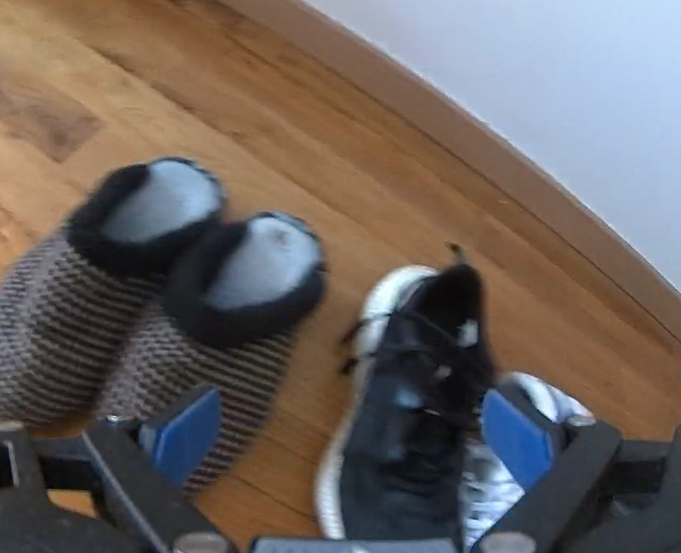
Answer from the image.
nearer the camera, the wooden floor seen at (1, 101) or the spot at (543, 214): wooden floor seen at (1, 101)
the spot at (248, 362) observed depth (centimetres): 32.1
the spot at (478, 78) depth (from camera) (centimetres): 51.9
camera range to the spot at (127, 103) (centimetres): 43.9
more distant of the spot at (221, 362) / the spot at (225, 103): spot at (225, 103)
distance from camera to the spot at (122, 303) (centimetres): 29.8
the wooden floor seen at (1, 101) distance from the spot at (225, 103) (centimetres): 22.3
